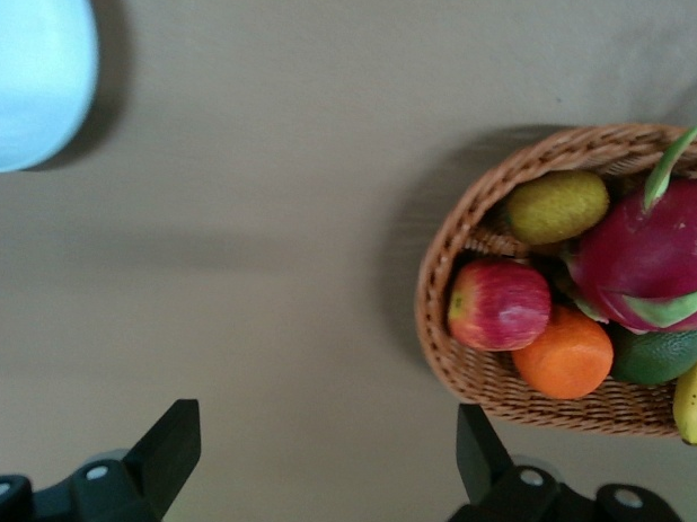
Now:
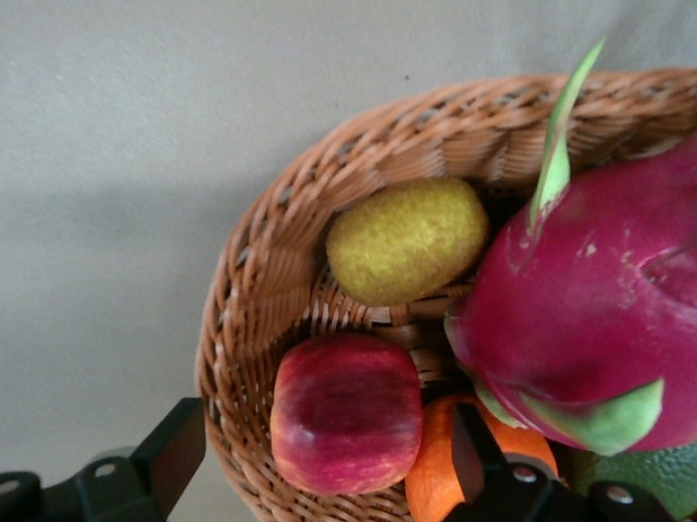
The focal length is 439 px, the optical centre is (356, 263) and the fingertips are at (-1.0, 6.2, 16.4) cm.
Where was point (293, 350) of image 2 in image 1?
[472, 264]
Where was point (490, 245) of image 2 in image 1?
[609, 214]
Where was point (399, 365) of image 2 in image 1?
[541, 279]
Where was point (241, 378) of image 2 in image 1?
[446, 278]
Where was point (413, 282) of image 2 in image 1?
[566, 231]
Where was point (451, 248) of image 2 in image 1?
[592, 215]
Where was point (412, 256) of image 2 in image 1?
[572, 217]
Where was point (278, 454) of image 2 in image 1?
[469, 322]
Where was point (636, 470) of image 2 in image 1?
[657, 349]
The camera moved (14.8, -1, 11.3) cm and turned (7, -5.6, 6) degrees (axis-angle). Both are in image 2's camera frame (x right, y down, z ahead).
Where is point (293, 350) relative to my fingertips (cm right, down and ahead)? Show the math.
Match in image 1: (472, 264)
Lens distortion: small
Corrected for the turn = (472, 264) rotated by (-7, 5.6, -6) degrees = (522, 304)
Disparity in x = 522 - 293 = 229 px
Pixels from centre = 522 - 356 = 166 px
Depth = (focal length * move right - pixels from centre * move ahead) / disparity = (439 * 14.8 - 166 * 11.3) / 229 = (6497.2 - 1875.8) / 229 = 4621.4 / 229 = 20.2 cm
Right of the camera = (x - centre x) * depth / focal length = (293 - 356) * 20.2 / 439 = -2.9 cm
Down from the camera = (y - centre y) * depth / focal length = (350 - 263) * 20.2 / 439 = 4.0 cm
Offset = (right, down, depth) - fingertips = (-2.9, 4.0, 20.2) - (-1.0, 6.2, 16.4) = (-1.9, -2.2, 3.8) cm
Between the fingers? no
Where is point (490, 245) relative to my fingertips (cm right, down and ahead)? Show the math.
Match in image 1: (609, 214)
Lens distortion: small
Corrected for the turn = (609, 214) rotated by (-7, 5.6, -6) degrees = (663, 237)
Disparity in x = 663 - 490 = 173 px
Pixels from centre = 663 - 356 = 307 px
Depth = (focal length * move right - pixels from centre * move ahead) / disparity = (439 * 14.8 - 307 * 11.3) / 173 = (6497.2 - 3469.1) / 173 = 3028.1 / 173 = 17.5 cm
Right of the camera = (x - centre x) * depth / focal length = (490 - 356) * 17.5 / 439 = 5.3 cm
Down from the camera = (y - centre y) * depth / focal length = (245 - 263) * 17.5 / 439 = -0.7 cm
Offset = (right, down, depth) - fingertips = (5.3, -0.7, 17.5) - (-1.0, 6.2, 16.4) = (6.3, -6.9, 1.1) cm
Between the fingers? no
